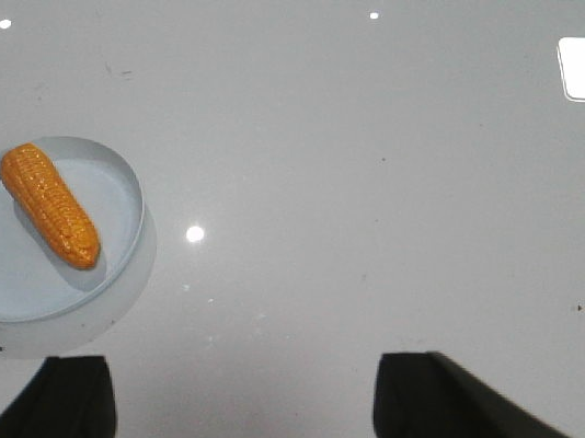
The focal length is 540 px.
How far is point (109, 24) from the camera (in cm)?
60.6
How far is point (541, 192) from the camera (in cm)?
44.3
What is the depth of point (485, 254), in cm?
42.0
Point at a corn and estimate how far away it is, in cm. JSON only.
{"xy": [31, 177], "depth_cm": 44.8}
